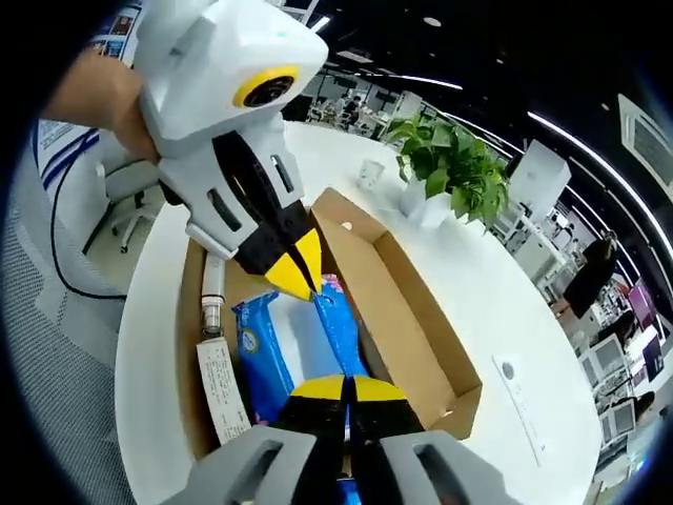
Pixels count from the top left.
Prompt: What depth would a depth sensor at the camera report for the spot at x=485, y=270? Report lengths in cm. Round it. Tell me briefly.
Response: The spot at x=485, y=270 has a depth from the camera of 56 cm.

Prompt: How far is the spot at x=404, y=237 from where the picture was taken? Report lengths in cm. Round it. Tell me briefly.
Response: The distance from the camera to the spot at x=404, y=237 is 52 cm.

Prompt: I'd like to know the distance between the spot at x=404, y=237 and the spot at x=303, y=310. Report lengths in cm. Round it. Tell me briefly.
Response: The 3D distance between the spot at x=404, y=237 and the spot at x=303, y=310 comes to 41 cm.

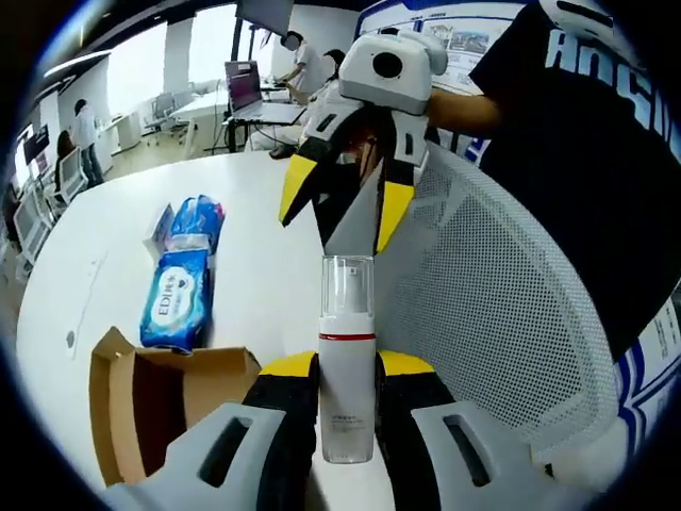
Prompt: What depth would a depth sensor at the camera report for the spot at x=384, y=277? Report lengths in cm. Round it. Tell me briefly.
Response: The spot at x=384, y=277 has a depth from the camera of 31 cm.

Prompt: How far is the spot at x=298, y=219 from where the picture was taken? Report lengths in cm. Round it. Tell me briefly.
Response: The distance from the camera to the spot at x=298, y=219 is 48 cm.

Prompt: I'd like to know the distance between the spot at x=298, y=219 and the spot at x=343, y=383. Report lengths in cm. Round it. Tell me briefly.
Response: The 3D distance between the spot at x=298, y=219 and the spot at x=343, y=383 comes to 42 cm.

